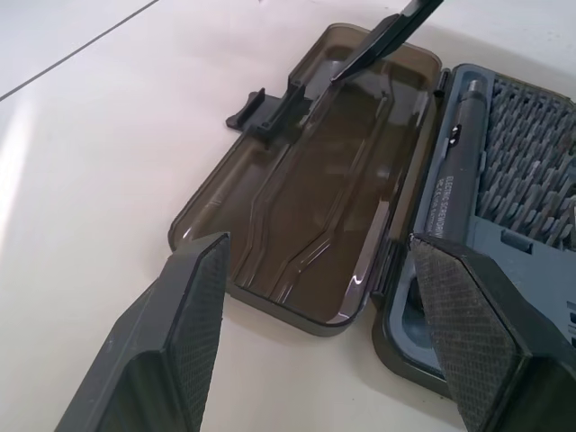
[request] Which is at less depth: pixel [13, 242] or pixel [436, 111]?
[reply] Closer: pixel [13, 242]
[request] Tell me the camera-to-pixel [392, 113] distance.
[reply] About 8.5 inches from the camera.
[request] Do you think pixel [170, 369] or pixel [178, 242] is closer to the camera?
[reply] Pixel [170, 369], by the look of it.
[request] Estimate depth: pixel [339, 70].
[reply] Estimated at 8.8 inches.
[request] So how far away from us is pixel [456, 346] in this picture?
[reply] Pixel [456, 346] sits about 3.0 inches away.
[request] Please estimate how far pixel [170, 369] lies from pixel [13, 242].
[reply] My estimate is 5.5 inches.
